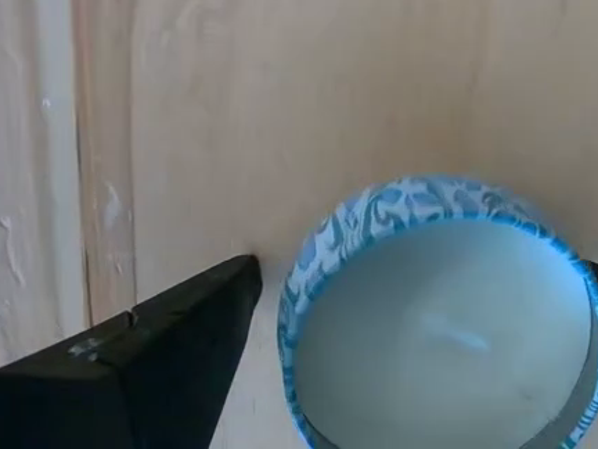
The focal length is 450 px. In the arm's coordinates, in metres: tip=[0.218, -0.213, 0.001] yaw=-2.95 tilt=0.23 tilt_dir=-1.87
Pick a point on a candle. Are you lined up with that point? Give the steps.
Candle: pixel (449, 331)
Spot straight below the gripper: (402, 282)
Offset right in the image ≈ 0.005 m
Offset up in the image ≈ -0.002 m
Image right, in the arm's axes = (cos(yaw), sin(yaw)) = (cos(-2.95), sin(-2.95)) = (-0.982, -0.190)
Image up, in the arm's axes = (-sin(yaw), cos(yaw)) = (0.190, -0.982)
Move = offset right × image right + offset up × image up = 0.005 × (-0.982, -0.190) + (-0.002) × (0.190, -0.982) = (-0.005, 0.001) m
Goal = tip + move = (0.218, -0.213) + (-0.005, 0.001) = (0.213, -0.212) m
Distance to move = √((-0.005)² + 0.001²) = 0.005 m
Lined up (within 0.02 m)? 0.005 < 0.02, so yes
